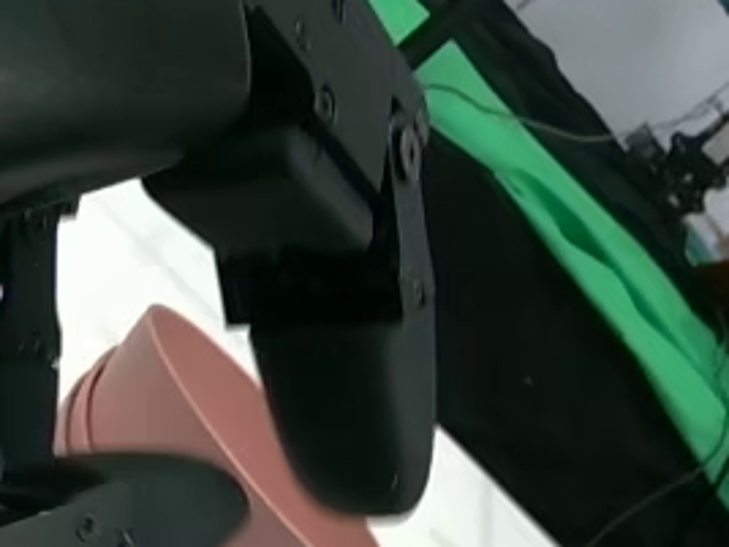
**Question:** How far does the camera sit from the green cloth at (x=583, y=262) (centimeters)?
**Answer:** 94.6 cm.

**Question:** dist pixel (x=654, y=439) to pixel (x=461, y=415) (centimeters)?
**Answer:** 17.9 cm.

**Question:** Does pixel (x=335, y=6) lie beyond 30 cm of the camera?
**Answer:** No.

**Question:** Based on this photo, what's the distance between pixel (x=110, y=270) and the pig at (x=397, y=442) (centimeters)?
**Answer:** Not in frame.

